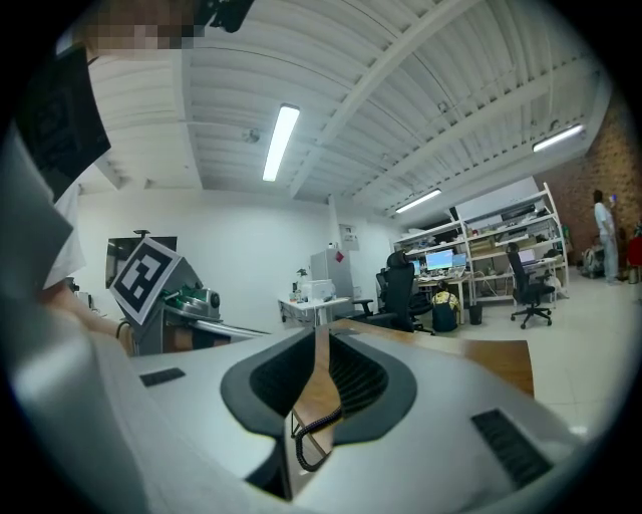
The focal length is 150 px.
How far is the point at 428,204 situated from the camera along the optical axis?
3.51 metres

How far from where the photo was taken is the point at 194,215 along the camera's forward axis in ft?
6.81

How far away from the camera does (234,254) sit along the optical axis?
2.29m

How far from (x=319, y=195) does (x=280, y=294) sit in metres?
2.31

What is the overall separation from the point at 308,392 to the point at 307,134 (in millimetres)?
2434

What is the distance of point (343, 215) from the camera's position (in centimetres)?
329.0

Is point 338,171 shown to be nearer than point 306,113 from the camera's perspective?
No

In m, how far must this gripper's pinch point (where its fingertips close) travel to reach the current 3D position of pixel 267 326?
2.65

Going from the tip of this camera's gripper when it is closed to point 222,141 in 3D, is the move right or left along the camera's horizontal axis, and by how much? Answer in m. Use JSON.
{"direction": "left", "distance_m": 1.361}

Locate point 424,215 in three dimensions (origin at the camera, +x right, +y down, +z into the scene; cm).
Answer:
(297.1, -108.3, 380.8)

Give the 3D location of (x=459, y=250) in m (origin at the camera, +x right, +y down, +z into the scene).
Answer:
(3.913, -0.065, 3.403)

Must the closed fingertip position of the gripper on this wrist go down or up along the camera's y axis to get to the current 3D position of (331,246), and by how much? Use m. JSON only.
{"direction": "up", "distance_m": 0.163}

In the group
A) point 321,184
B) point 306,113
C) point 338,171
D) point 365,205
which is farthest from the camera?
point 365,205

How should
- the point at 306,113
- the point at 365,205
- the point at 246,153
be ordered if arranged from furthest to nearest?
the point at 365,205
the point at 246,153
the point at 306,113

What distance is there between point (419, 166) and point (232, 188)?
3.60 m

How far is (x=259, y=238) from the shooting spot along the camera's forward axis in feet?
8.32

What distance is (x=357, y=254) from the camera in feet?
10.71

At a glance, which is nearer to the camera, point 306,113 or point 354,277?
point 306,113

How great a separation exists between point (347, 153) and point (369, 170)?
0.68 meters

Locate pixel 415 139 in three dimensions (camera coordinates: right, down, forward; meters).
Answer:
(1.437, -1.744, 1.764)

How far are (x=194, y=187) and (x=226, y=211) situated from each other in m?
0.81

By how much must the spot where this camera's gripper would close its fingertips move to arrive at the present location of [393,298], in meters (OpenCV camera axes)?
(0.688, 0.383, 1.215)

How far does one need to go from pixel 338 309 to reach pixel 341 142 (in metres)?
2.55

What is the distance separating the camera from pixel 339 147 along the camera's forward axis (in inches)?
79.28

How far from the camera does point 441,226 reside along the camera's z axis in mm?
2875

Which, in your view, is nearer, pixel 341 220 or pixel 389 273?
pixel 389 273

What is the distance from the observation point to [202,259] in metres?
2.04
